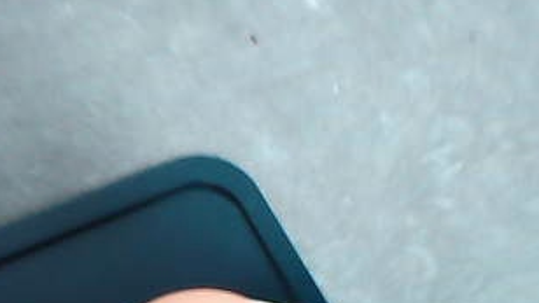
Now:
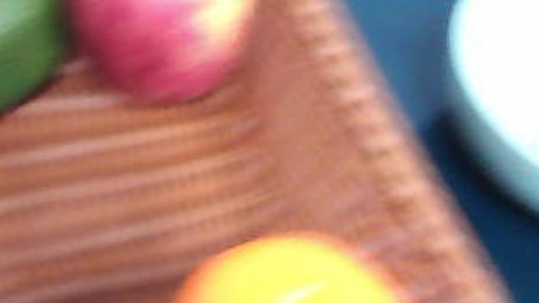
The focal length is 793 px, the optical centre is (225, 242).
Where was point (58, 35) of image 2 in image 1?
out of view
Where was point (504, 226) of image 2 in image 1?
out of view
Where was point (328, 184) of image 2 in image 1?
out of view
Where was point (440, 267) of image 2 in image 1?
out of view
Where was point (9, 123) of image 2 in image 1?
out of view
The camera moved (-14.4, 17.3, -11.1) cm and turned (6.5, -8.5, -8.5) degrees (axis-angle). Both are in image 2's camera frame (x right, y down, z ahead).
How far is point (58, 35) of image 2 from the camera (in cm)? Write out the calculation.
In image 1: out of view, so can't triangulate
Depth ≈ 32.0 cm
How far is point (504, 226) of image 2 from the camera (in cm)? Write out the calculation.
In image 1: out of view, so can't triangulate
Depth ≈ 34.0 cm
